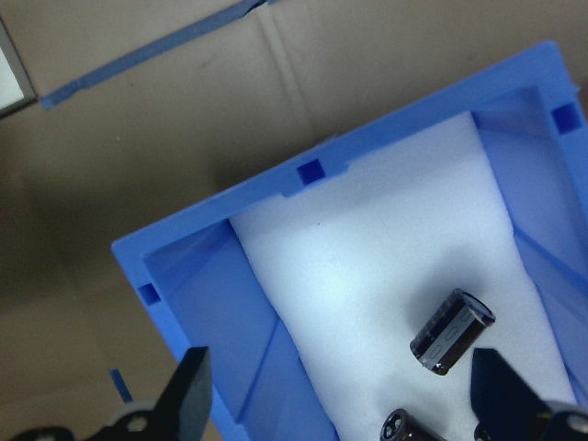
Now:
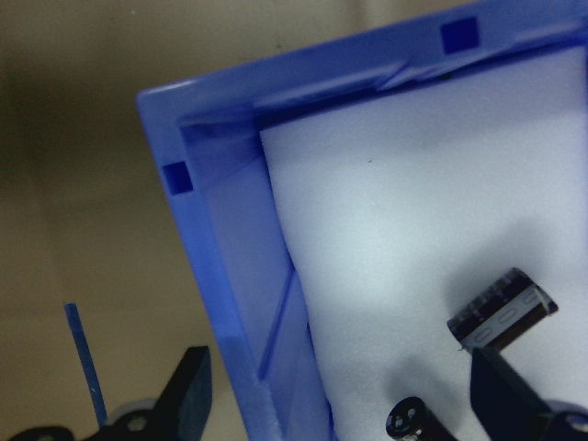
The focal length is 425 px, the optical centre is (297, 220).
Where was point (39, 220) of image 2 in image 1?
[79, 313]
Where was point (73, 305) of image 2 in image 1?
[117, 370]
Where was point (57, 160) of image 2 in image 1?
[82, 267]
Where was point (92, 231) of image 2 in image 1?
[117, 313]
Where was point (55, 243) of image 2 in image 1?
[94, 327]
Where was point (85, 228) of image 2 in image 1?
[112, 312]
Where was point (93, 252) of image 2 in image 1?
[121, 328]
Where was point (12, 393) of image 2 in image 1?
out of view
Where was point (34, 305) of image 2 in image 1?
[89, 375]
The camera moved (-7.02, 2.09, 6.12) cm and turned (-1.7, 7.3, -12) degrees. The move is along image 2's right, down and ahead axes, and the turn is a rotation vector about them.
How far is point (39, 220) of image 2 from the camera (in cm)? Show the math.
Same point in image 1: (79, 313)
Lens distortion: small
With the camera's turn undone = (79, 313) rotated by (1.7, -7.3, 12) degrees = (-8, 250)
Disparity in x = -8 - 39 = -47 px
Pixels from centre = -8 - 297 = -305 px
Depth = (focal length * move right - pixels from centre * move ahead) / disparity = (425 * (-7.02) - (-305) * 6.12) / (-47) = (-2983.5 - (-1866.6)) / (-47) = -1116.9 / (-47) = 23.8 cm
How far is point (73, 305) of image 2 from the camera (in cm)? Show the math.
Same point in image 1: (117, 370)
Lens distortion: small
With the camera's turn undone = (117, 370) rotated by (1.7, -7.3, 12) degrees = (23, 317)
Disparity in x = 23 - 73 = -50 px
Pixels from centre = 23 - 297 = -274 px
Depth = (focal length * move right - pixels from centre * move ahead) / disparity = (425 * (-7.02) - (-274) * 6.12) / (-50) = (-2983.5 - (-1676.88)) / (-50) = -1306.62 / (-50) = 26.1 cm
